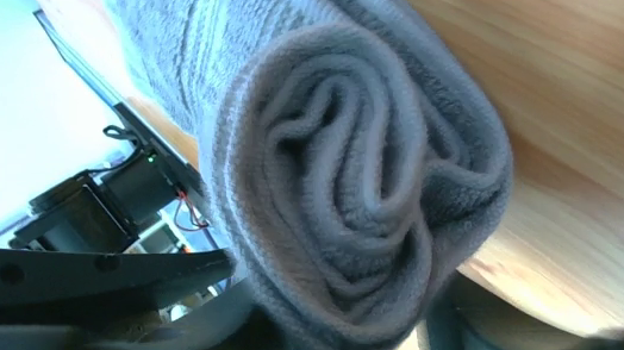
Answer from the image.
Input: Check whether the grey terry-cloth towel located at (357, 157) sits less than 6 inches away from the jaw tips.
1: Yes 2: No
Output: 1
